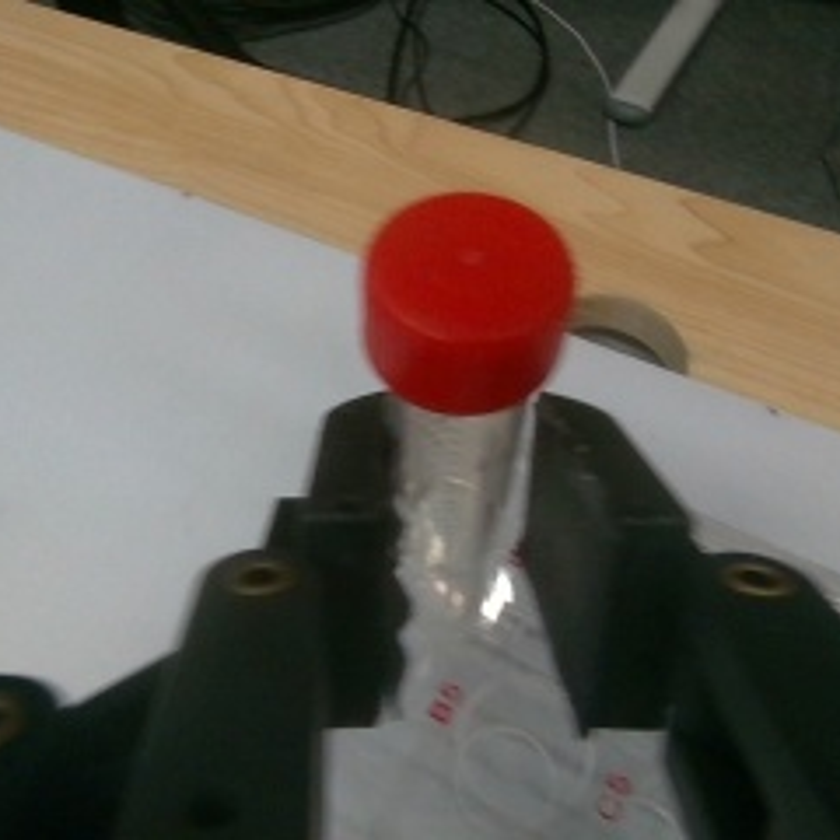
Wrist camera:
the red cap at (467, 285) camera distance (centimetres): 6
